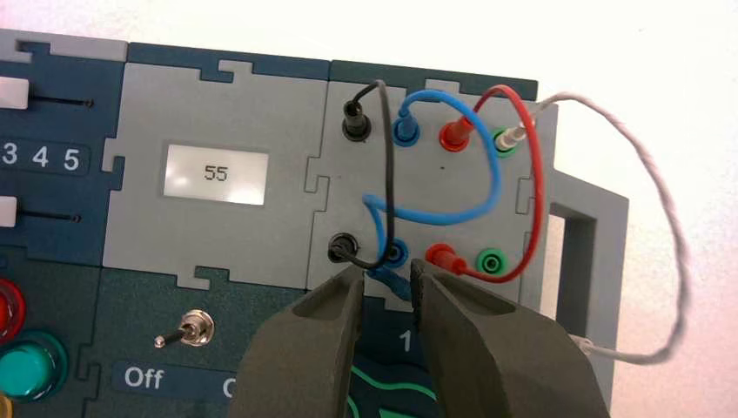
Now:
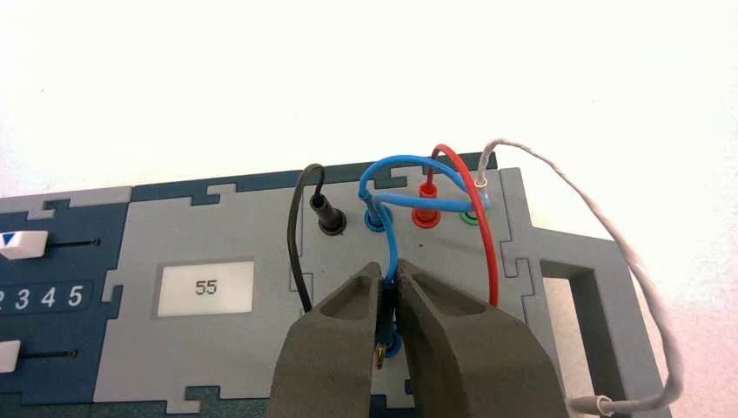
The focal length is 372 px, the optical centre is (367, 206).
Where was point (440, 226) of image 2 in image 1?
[466, 152]
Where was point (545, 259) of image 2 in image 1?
[556, 202]
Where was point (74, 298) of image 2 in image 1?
[70, 161]
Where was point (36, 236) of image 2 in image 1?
[15, 84]
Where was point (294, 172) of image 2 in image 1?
[319, 62]
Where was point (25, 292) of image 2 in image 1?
[12, 146]
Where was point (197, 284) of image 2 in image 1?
[207, 168]
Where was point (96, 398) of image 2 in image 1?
[104, 263]
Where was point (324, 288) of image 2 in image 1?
[339, 194]
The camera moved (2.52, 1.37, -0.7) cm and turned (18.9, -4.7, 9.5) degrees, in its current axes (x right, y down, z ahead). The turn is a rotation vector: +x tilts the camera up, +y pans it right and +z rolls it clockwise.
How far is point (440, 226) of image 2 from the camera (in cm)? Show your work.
Match in image 1: (466, 152)
Lens distortion: small
With the camera's turn undone = (466, 152) rotated by (-18.9, 4.7, -9.5) degrees = (499, 257)
Parallax in x = 499 - 440 = 59 px
Pixels from centre = 499 - 367 = 132 px
Depth = (focal length * move right - pixels from centre * move ahead) / parallax = (372 * 2.52 - 132 * (-0.7)) / 59 = (937.44 - (-92.4)) / 59 = 1029.84 / 59 = 17.5 cm
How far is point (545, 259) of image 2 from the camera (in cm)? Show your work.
Match in image 1: (556, 202)
Lens distortion: small
With the camera's turn undone = (556, 202) rotated by (-18.9, 4.7, -9.5) degrees = (612, 293)
Parallax in x = 612 - 545 = 67 px
Pixels from centre = 612 - 367 = 245 px
Depth = (focal length * move right - pixels from centre * move ahead) / parallax = (372 * 2.52 - 245 * (-0.7)) / 67 = (937.44 - (-171.5)) / 67 = 1108.94 / 67 = 16.6 cm
